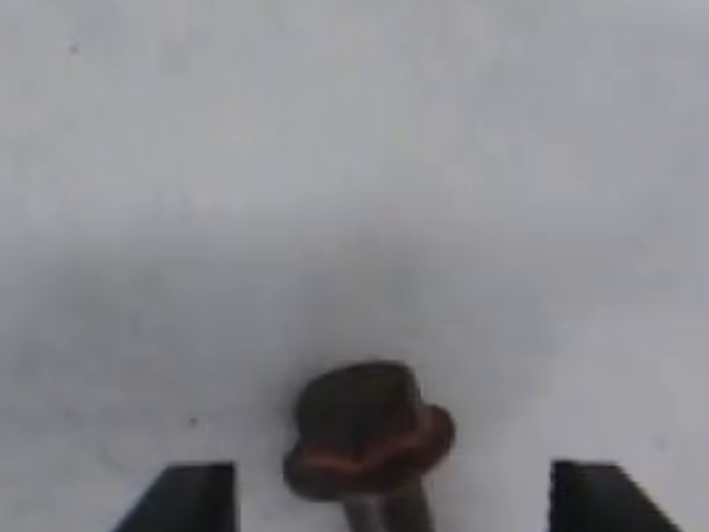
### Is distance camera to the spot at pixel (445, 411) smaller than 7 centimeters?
No

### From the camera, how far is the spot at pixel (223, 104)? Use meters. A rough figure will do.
0.15 meters, roughly.

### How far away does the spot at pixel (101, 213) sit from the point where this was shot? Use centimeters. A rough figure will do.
It's about 15 centimeters away.

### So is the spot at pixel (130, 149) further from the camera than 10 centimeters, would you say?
Yes

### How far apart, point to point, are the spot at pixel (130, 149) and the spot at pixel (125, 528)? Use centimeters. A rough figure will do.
Just about 5 centimeters.

